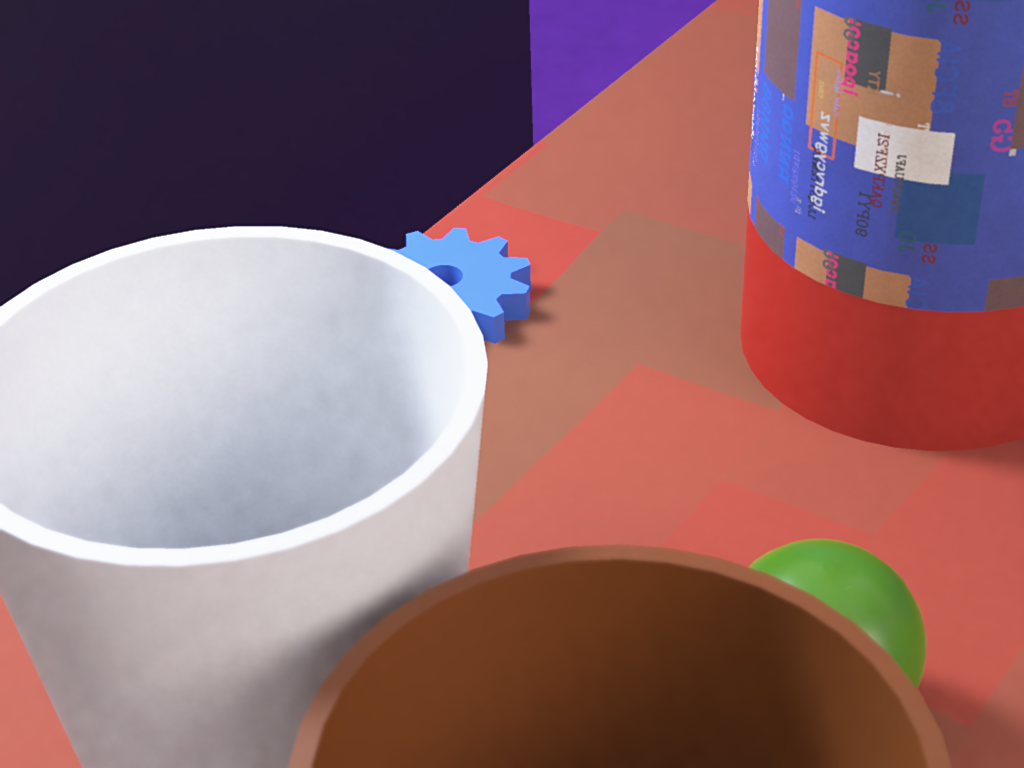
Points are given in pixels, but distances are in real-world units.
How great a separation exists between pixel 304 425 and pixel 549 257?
181 millimetres

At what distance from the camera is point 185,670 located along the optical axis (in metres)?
0.253

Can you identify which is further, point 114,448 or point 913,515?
point 913,515

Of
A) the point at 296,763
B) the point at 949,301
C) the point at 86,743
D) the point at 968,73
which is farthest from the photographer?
the point at 949,301

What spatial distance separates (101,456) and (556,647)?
9.3 cm

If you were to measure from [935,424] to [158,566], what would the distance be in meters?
0.229

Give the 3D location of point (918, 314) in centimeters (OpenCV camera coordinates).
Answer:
(9.0, -1.5, 39.6)

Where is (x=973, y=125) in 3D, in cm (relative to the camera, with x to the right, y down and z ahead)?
(9.4, -5.3, 36.5)

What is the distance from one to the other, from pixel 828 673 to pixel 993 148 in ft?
0.524

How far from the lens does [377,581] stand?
0.833 feet

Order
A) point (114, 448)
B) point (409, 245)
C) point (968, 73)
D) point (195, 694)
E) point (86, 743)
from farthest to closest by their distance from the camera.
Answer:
point (409, 245) → point (968, 73) → point (114, 448) → point (86, 743) → point (195, 694)

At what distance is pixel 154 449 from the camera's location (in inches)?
12.41

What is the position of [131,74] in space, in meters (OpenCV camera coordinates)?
(-0.173, -0.141, 0.811)

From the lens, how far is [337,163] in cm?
96.8

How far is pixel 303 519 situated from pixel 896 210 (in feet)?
0.478

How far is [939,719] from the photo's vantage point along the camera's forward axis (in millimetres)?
353

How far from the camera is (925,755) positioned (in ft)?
0.741

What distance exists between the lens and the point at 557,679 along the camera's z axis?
26.6cm

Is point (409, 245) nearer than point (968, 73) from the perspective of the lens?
No

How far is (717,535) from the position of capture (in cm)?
39.8

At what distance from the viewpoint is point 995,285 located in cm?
38.9

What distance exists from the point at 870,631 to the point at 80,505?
0.143 meters
